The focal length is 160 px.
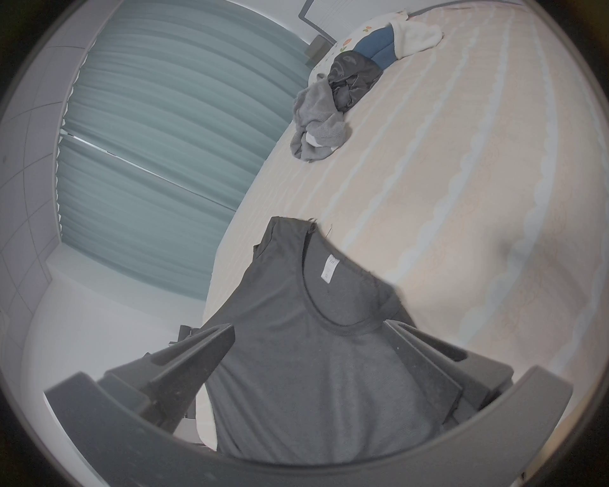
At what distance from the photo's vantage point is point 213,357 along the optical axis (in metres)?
0.066

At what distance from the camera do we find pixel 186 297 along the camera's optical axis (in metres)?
2.130

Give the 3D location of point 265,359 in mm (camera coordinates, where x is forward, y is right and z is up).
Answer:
(240, -66, -196)

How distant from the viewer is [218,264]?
41.56 inches

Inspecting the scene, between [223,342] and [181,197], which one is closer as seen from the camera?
[223,342]

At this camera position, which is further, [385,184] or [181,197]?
[181,197]

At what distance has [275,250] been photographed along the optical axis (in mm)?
342

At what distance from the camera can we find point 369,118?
25.8cm

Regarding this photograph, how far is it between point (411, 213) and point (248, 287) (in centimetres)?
37.2

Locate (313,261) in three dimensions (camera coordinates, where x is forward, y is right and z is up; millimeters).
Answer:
(239, 14, -27)

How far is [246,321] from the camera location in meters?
0.342

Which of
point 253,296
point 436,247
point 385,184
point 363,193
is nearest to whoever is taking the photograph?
point 436,247

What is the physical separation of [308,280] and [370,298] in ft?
0.340

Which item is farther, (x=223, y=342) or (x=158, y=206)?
(x=158, y=206)

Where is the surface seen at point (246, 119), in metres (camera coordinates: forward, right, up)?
(1.135, -0.489, 1.050)

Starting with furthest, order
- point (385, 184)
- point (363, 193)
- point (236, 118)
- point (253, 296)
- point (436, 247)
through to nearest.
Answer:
point (236, 118) → point (253, 296) → point (363, 193) → point (385, 184) → point (436, 247)

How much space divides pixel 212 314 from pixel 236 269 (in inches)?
12.46

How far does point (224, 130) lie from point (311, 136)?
4.138 feet

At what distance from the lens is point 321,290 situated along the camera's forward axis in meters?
0.207

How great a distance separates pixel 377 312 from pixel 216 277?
0.996m

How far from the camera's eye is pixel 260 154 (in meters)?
1.351

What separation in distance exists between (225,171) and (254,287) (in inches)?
54.31

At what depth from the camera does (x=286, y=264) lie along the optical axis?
0.953 feet
